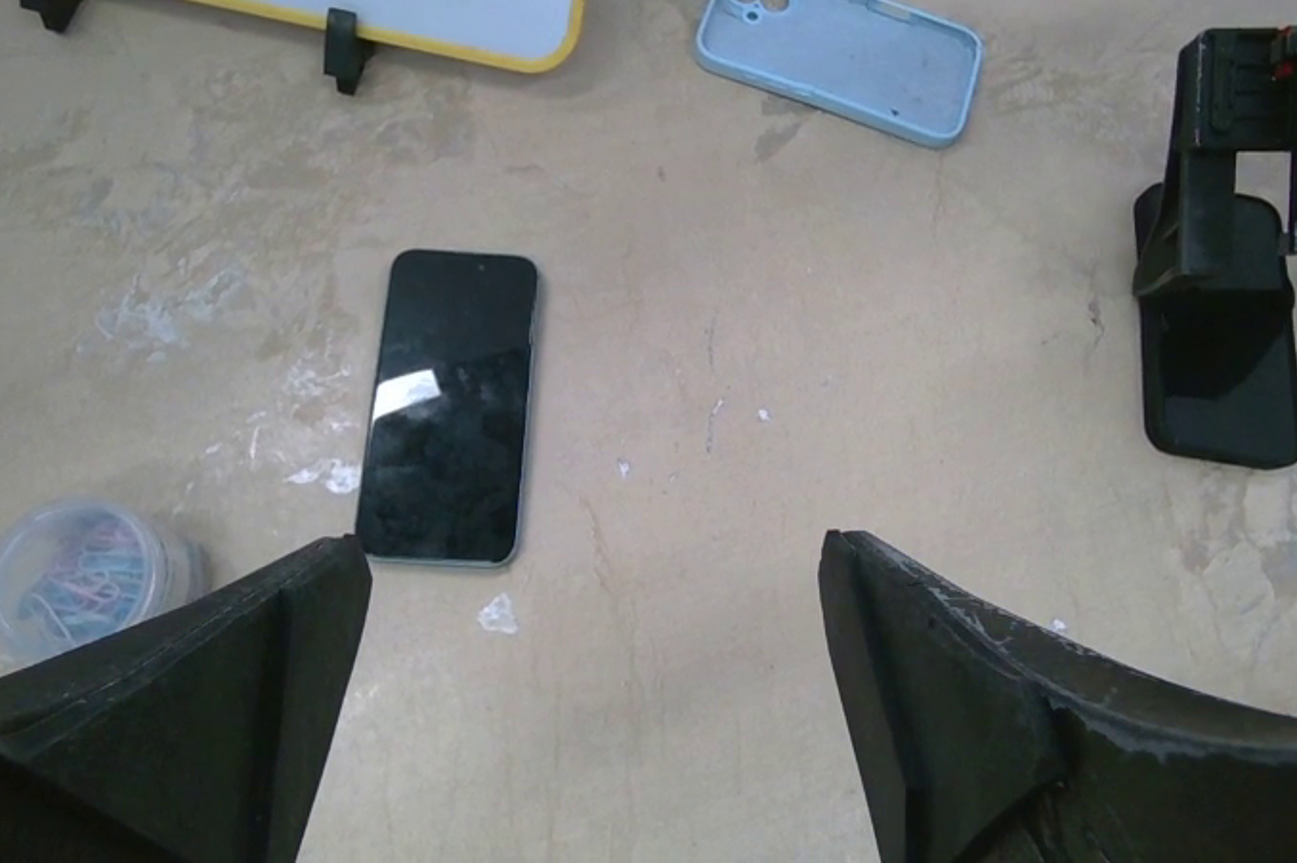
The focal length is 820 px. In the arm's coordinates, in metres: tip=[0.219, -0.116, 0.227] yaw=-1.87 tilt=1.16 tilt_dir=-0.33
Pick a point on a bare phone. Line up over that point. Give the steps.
Bare phone: at (444, 461)
Where the gripper would land: (582, 632)
Gap right in the image ≈ -0.062 m
Gap up in the image ≈ 0.072 m
Image right, in the arm's axes = (cos(yaw), sin(yaw)) = (cos(-1.87), sin(-1.87)) = (-0.295, -0.956)
Image up, in the arm's axes = (-sin(yaw), cos(yaw)) = (0.956, -0.295)
Move = gap right * image right + gap up * image up = -0.062 * (-0.295, -0.956) + 0.072 * (0.956, -0.295) = (0.087, 0.038) m
New position = tip + move = (0.219, -0.116) + (0.087, 0.038) = (0.306, -0.078) m
Length of the move = sqrt(0.087^2 + 0.038^2) = 0.095 m
Already lined up (within 0.02 m)? 0.095 >= 0.02, so no
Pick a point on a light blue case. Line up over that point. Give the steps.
Light blue case: at (803, 37)
Where the gripper would land: (582, 632)
Gap right in the image ≈ 0.115 m
Gap up in the image ≈ 0.317 m
Image right, in the arm's axes = (cos(yaw), sin(yaw)) = (cos(-1.87), sin(-1.87)) = (-0.295, -0.956)
Image up, in the arm's axes = (-sin(yaw), cos(yaw)) = (0.956, -0.295)
Move = gap right * image right + gap up * image up = 0.115 * (-0.295, -0.956) + 0.317 * (0.956, -0.295) = (0.269, -0.203) m
New position = tip + move = (0.219, -0.116) + (0.269, -0.203) = (0.488, -0.319) m
Length of the move = sqrt(0.269^2 + (-0.203)^2) = 0.337 m
Already lined up (within 0.02 m)? 0.337 >= 0.02, so no
